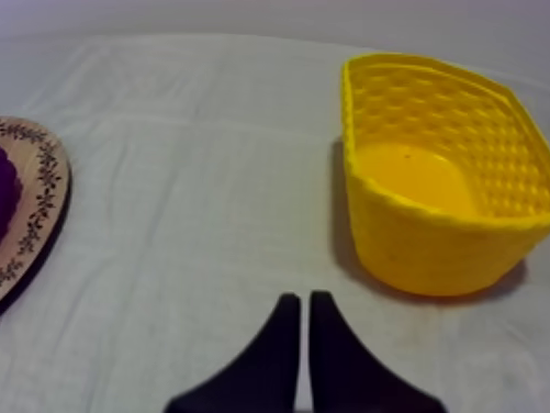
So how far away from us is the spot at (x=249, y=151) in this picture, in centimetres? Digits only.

42.3

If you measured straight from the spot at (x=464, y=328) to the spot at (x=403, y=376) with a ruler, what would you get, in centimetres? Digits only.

6.9

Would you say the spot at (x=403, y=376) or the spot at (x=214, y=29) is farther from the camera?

spot at (x=214, y=29)

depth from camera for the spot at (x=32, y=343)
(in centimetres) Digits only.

25.6

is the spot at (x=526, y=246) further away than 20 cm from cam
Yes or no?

Yes

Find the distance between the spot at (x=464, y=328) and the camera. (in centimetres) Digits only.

29.5

